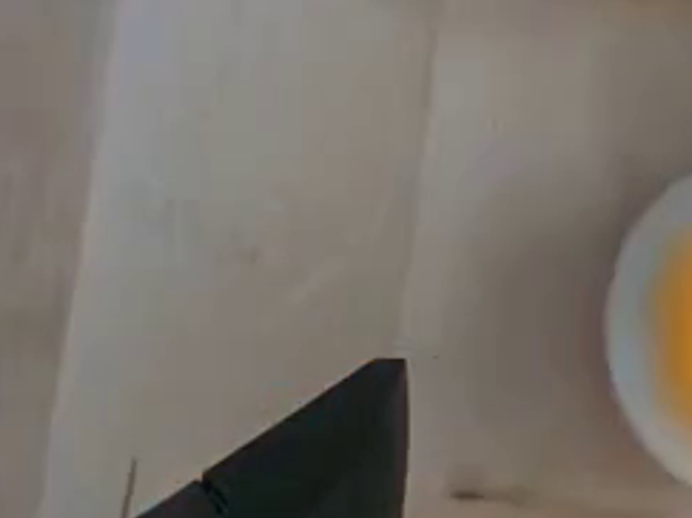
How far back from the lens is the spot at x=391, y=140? Its depth is about 140 mm.
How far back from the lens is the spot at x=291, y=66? Its depth is about 141 mm.
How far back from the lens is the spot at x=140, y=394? Its depth is about 138 mm.
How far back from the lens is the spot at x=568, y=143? Its depth is about 139 mm.
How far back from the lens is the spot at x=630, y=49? Its depth is about 140 mm.
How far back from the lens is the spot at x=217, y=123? Its depth is about 141 mm.
